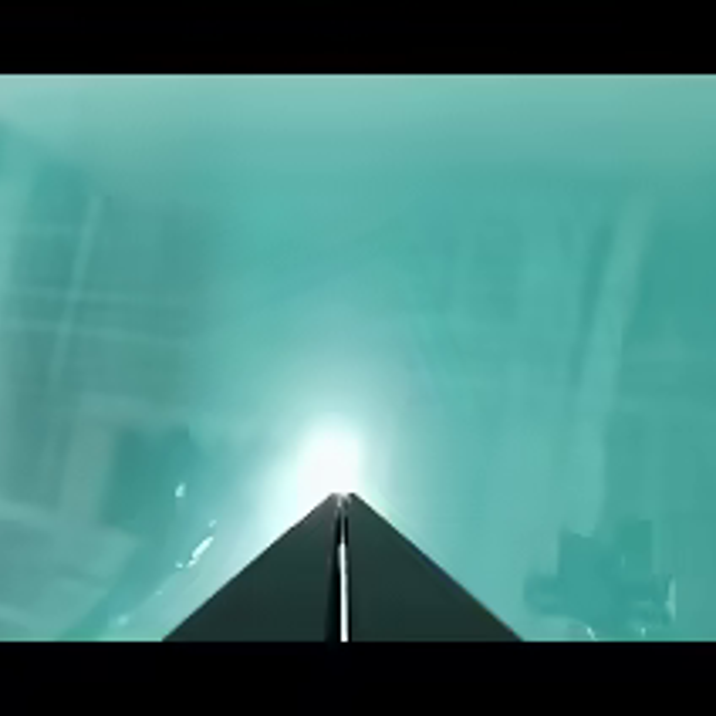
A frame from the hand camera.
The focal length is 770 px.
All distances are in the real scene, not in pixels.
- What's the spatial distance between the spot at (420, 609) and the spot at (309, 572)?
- 2.2 centimetres
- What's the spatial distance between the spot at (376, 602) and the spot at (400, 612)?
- 0.6 centimetres
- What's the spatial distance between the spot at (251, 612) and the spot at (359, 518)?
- 4.4 centimetres
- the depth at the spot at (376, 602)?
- 11.4 centimetres
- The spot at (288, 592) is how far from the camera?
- 11.5 centimetres
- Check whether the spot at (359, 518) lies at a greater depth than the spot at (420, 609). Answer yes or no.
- Yes
